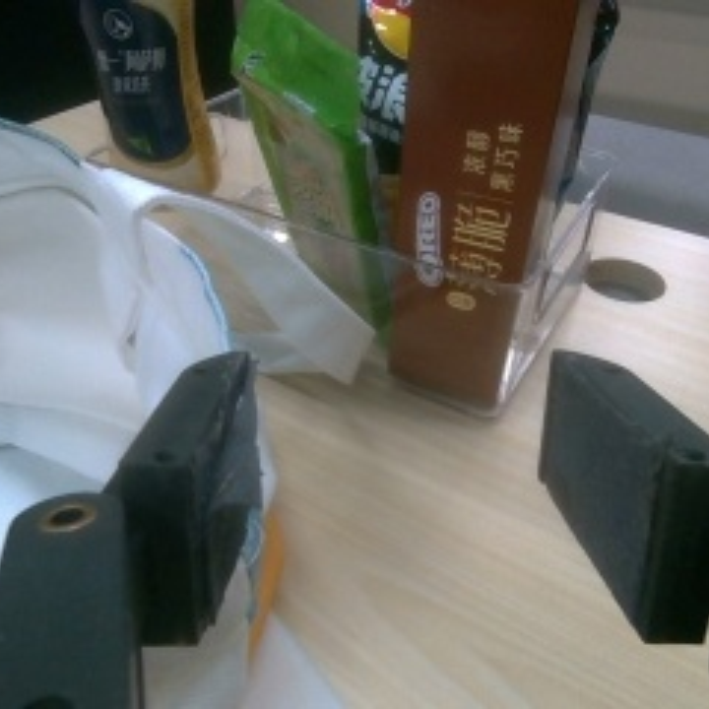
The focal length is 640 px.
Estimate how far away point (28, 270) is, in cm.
29.9
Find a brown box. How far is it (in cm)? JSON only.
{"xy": [497, 63], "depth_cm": 20.9}
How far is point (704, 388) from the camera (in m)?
0.319
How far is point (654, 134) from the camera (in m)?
2.175
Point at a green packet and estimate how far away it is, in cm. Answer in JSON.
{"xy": [293, 66], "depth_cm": 26.2}
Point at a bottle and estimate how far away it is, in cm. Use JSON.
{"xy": [140, 31], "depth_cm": 28.9}
